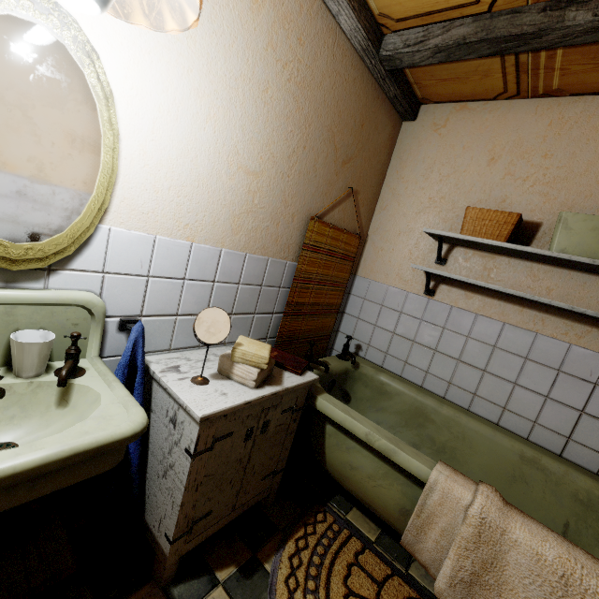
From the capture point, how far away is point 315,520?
1.86 metres

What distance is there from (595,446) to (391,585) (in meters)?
1.43

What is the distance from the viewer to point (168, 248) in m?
1.34

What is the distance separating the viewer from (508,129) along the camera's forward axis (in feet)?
6.77

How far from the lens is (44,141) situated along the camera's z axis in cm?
90

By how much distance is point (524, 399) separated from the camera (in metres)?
1.98

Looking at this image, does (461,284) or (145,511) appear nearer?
(145,511)

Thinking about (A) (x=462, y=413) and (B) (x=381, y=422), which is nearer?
(A) (x=462, y=413)

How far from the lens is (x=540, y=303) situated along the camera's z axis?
6.37ft

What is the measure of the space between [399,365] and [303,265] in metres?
1.19

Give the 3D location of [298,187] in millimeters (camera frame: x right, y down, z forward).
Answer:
(-9, -683, 1830)

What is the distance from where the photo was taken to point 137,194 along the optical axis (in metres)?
1.17

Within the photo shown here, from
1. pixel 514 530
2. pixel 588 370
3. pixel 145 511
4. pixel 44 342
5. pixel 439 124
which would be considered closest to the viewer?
pixel 44 342

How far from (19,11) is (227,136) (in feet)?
2.36

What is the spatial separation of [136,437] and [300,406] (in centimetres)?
101

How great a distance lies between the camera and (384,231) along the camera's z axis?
8.49ft

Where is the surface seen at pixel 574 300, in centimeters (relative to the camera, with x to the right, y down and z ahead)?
(169, 1, 184)

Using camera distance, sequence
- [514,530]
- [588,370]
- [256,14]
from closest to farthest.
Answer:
[514,530]
[256,14]
[588,370]

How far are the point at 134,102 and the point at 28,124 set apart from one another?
1.13ft

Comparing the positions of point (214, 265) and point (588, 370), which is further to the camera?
point (588, 370)

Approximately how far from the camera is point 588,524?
1.67m

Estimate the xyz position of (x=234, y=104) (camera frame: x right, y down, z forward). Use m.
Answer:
(-0.29, -0.88, 1.35)

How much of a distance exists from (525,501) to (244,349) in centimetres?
197
